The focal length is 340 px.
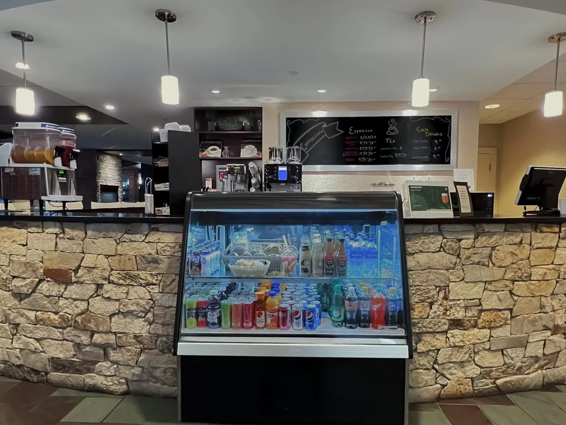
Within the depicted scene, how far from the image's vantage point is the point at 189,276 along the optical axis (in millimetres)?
1941

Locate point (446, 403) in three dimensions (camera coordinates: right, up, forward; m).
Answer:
(0.99, -1.16, 2.10)

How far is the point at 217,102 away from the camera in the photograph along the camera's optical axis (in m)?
4.47

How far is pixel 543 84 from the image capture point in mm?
4406

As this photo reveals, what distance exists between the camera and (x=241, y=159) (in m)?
4.76

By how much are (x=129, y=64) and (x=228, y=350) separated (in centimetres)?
271

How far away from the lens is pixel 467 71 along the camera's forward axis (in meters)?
3.49

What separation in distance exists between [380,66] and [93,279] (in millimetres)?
3034

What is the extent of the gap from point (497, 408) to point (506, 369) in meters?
0.26

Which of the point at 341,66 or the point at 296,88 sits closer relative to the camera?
the point at 341,66

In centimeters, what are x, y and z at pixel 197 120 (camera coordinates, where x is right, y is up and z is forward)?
(-122, 130, 484)

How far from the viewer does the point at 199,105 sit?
4.61 meters

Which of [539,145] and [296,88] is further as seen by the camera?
[539,145]

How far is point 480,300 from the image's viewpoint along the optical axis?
7.03ft

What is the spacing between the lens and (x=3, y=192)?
2.76 meters

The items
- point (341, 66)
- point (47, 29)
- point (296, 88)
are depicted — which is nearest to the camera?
point (47, 29)

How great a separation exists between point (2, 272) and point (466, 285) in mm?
3029

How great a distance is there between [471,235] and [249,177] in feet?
9.20

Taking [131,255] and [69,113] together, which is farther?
[69,113]

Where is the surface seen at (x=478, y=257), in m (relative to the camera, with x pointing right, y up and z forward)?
(1.18, -0.28, 2.13)

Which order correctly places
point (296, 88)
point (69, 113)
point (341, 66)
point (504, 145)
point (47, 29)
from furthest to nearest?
point (504, 145) → point (69, 113) → point (296, 88) → point (341, 66) → point (47, 29)

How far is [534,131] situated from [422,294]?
17.6 feet

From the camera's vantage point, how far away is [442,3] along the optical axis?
2.26 meters
